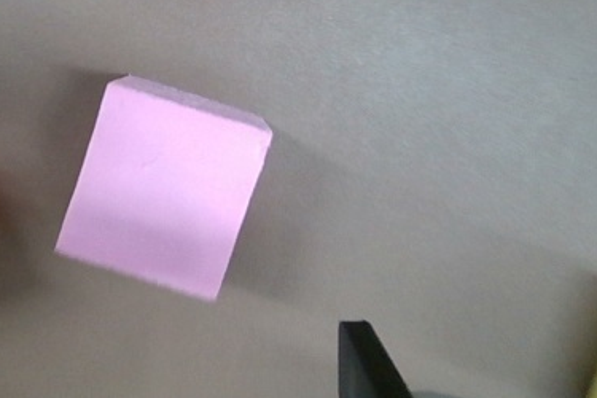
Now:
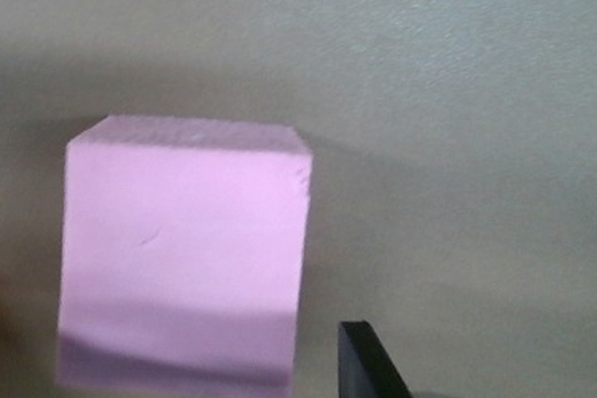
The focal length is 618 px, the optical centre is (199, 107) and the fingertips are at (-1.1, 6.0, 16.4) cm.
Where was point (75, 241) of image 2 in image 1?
[94, 154]
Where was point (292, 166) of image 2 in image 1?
[258, 137]
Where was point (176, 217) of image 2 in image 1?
[170, 153]
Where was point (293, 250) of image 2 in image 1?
[243, 198]
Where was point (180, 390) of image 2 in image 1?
[141, 276]
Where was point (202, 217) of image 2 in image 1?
[188, 158]
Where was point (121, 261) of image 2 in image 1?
[124, 176]
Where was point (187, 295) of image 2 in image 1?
[163, 210]
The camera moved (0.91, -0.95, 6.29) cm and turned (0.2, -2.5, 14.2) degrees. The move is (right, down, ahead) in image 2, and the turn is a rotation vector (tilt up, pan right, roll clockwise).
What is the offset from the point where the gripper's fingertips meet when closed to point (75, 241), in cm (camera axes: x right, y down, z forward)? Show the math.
Same point in image 1: (94, 154)
Lens distortion: small
With the camera's turn undone = (94, 154) rotated by (-0.2, 2.5, -14.2) degrees = (136, 177)
Parallax in y = 177 - 241 = -64 px
Pixels from centre = 177 - 107 = 70 px
Depth = (focal length · move down - pixels from centre · move ahead) / parallax = (618 · (-0.95) - 70 · 6.29) / (-64) = (-587.1 - 440.3) / (-64) = -1027.4 / (-64) = 16.1 cm
Right of the camera = (x - centre x) · depth / focal length = (75 - 199) · 16.1 / 618 = -3.2 cm
Down from the camera = (y - centre y) · depth / focal length = (241 - 107) · 16.1 / 618 = 3.5 cm
Offset = (right, down, depth) - fingertips = (-3.2, 3.5, 16.1) - (-1.1, 6.0, 16.4) = (-2.1, -2.5, -0.3) cm
Is that point where the fingertips would close? no
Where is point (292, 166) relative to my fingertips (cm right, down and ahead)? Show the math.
Same point in image 1: (258, 137)
Lens distortion: small
With the camera's turn undone = (258, 137) rotated by (-0.2, 2.5, -14.2) degrees = (291, 120)
Parallax in y = 120 - 166 = -46 px
Pixels from centre = 120 - 107 = 13 px
Depth = (focal length · move down - pixels from centre · move ahead) / parallax = (618 · (-0.95) - 13 · 6.29) / (-46) = (-587.1 - 81.77) / (-46) = -668.87 / (-46) = 14.5 cm
Right of the camera = (x - centre x) · depth / focal length = (292 - 199) · 14.5 / 618 = 2.2 cm
Down from the camera = (y - centre y) · depth / focal length = (166 - 107) · 14.5 / 618 = 1.4 cm
Offset = (right, down, depth) - fingertips = (2.2, 1.4, 14.5) - (-1.1, 6.0, 16.4) = (3.3, -4.6, -1.9) cm
Is that point where the fingertips would close? no
